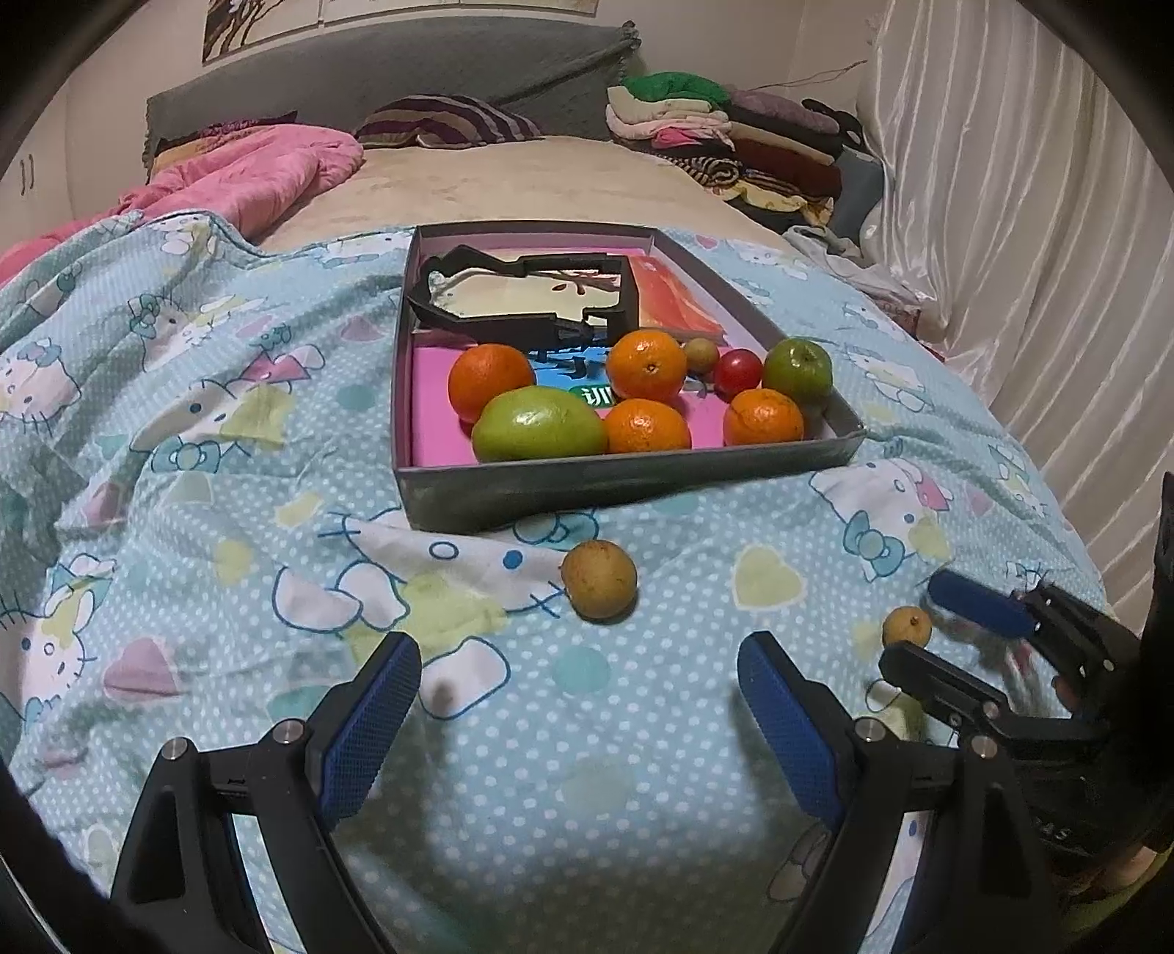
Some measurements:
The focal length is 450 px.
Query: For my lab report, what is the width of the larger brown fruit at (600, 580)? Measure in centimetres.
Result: Something like 2.6 centimetres.
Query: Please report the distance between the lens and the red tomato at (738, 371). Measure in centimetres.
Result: That's 23.3 centimetres.
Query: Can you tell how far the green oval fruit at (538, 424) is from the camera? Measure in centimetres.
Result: Somewhere near 15.8 centimetres.
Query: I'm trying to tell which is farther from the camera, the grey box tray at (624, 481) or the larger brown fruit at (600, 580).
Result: The grey box tray sits farther back.
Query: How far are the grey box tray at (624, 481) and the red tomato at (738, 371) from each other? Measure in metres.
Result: My estimate is 0.115 metres.
